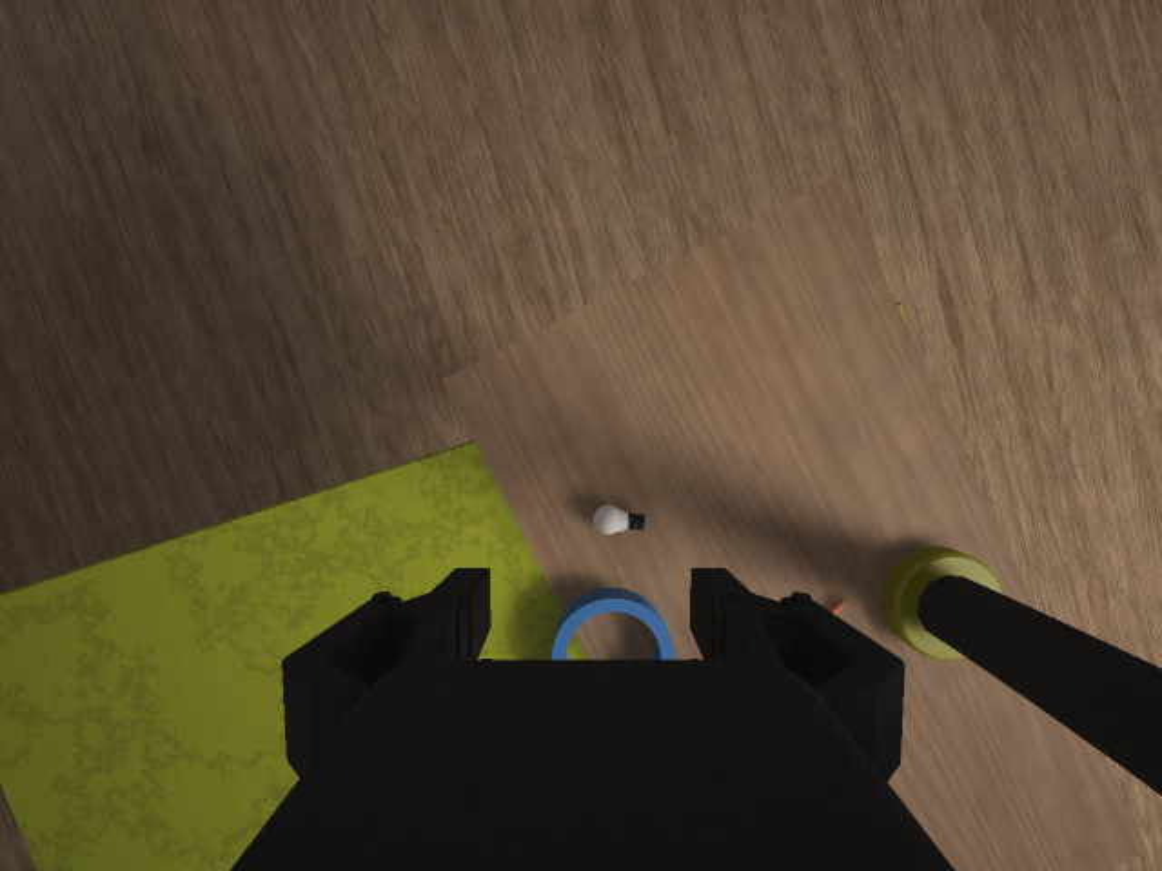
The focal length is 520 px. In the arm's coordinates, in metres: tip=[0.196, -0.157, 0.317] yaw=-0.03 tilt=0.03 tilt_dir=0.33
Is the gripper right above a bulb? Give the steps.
Bulb: pixel (618, 519)
Spot straight below the gripper: (579, 474)
Gap right in the picture ≈ 0.030 m
Gap up in the picture ≈ -0.034 m
Picture right, in the arm's axes = (cos(yaw), sin(yaw)) = (cos(-0.03), sin(-0.03)) = (1.000, -0.030)
Picture up, in the arm's axes = (-sin(yaw), cos(yaw)) = (0.030, 1.000)
Move = gap right × picture right + gap up × picture up = 0.030 × (1.000, -0.030) + (-0.034) × (0.030, 1.000) = (0.029, -0.035) m
New position = tip + move = (0.196, -0.157) + (0.029, -0.035) = (0.225, -0.192) m
Length of the move = √(0.029² + (-0.035)²) = 0.045 m
Lined up (within 0.02 m)? 0.045 ≥ 0.02, so no
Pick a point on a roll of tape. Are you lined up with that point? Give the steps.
Roll of tape: pixel (612, 601)
Spot straight below the gripper: (579, 474)
Gap right in the picture ≈ 0.026 m
Gap up in the picture ≈ -0.098 m
Picture right, in the arm's axes = (cos(yaw), sin(yaw)) = (cos(-0.03), sin(-0.03)) = (1.000, -0.030)
Picture up, in the arm's axes = (-sin(yaw), cos(yaw)) = (0.030, 1.000)
Move = gap right × picture right + gap up × picture up = 0.026 × (1.000, -0.030) + (-0.098) × (0.030, 1.000) = (0.023, -0.099) m
New position = tip + move = (0.196, -0.157) + (0.023, -0.099) = (0.219, -0.256) m
Length of the move = √(0.023² + (-0.099)²) = 0.102 m
Lined up (within 0.02 m)? 0.102 ≥ 0.02, so no
